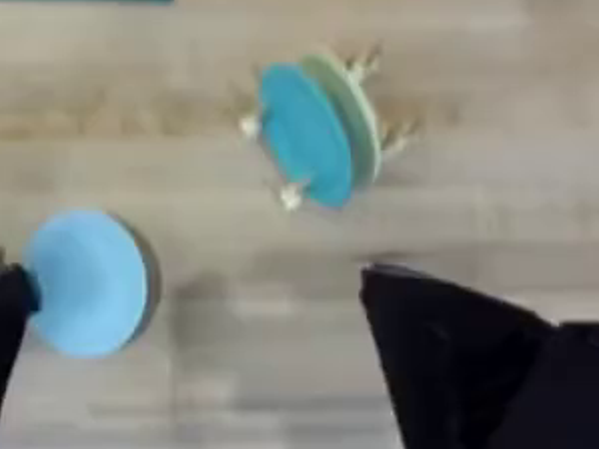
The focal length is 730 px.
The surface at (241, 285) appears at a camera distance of 588 millimeters.
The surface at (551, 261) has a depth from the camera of 631 millimeters.
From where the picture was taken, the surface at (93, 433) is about 555 millimeters away.
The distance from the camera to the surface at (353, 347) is 596 millimeters.
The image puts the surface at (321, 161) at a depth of 538 millimeters.
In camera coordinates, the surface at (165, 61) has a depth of 602 millimeters.
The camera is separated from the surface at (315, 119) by 519 millimeters.
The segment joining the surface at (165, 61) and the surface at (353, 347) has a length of 280 millimeters.
